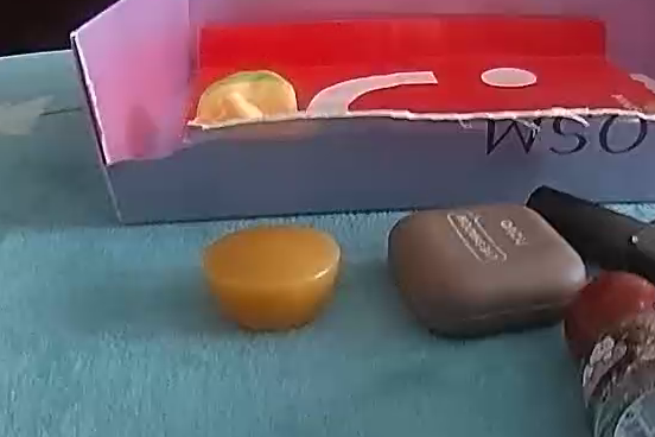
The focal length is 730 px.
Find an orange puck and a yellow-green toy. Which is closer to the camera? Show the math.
Orange puck: at (271, 274), depth ≈ 18.6 cm
Yellow-green toy: at (241, 96), depth ≈ 25.8 cm
Depths: 18.6 < 25.8
Answer: orange puck
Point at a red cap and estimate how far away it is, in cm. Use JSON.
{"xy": [611, 309], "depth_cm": 16.4}
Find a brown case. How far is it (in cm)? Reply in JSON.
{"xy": [484, 272], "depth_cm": 18.7}
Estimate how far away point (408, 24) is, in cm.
41.9
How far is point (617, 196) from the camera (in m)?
0.264
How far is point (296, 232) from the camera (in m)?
0.206
